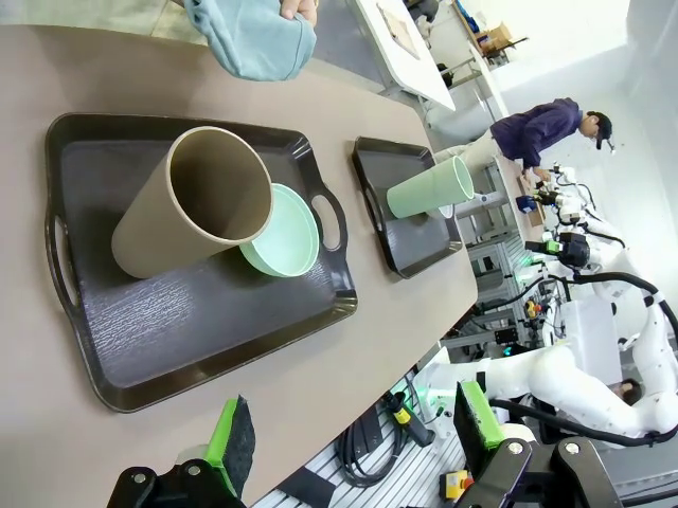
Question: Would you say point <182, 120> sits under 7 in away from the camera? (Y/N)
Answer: N

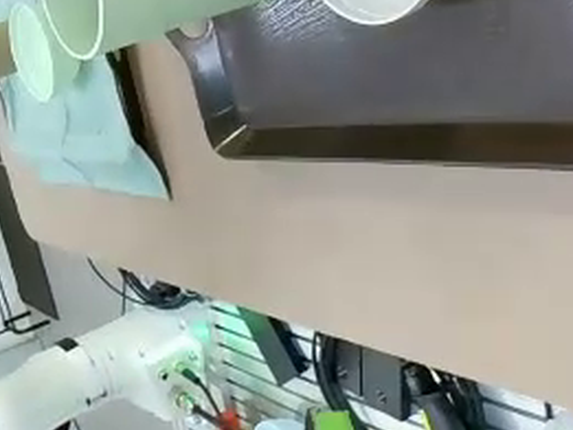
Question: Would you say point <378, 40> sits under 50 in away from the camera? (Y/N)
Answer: Y

